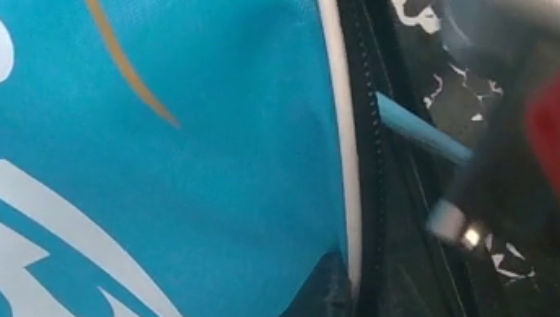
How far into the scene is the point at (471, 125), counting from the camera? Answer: 30 centimeters.
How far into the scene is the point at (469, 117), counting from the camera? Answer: 30 centimeters.
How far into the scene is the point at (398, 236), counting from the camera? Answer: 31 centimeters.
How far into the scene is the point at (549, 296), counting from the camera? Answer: 33 centimeters.
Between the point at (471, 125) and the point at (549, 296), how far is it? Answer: ~10 centimeters
